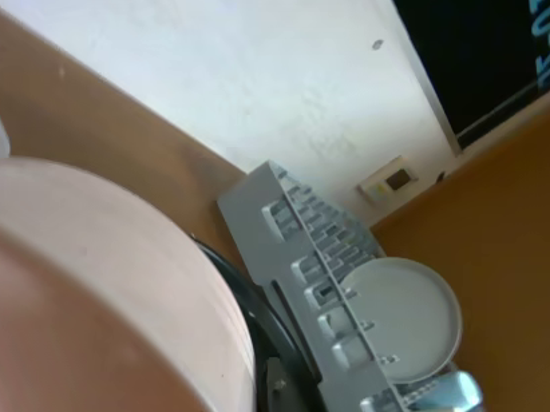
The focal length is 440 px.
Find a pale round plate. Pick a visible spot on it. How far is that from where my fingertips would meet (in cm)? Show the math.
Where the fingertips would meet: pixel (255, 382), depth ≈ 9.5 cm
Pale round plate: pixel (406, 300), depth ≈ 67.1 cm
Forward = object depth - fingertip depth = 67.1 - 9.5 = 57.6 cm
Right of the fingertips ≈ 22.7 cm
Down from the fingertips ≈ 7.7 cm
Total distance = √(forward² + right² + down²) = √(57.6² + 22.7² + 7.7²) = 62.4 cm
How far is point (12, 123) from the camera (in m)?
0.405
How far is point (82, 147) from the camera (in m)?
0.474
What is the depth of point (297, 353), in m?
0.540
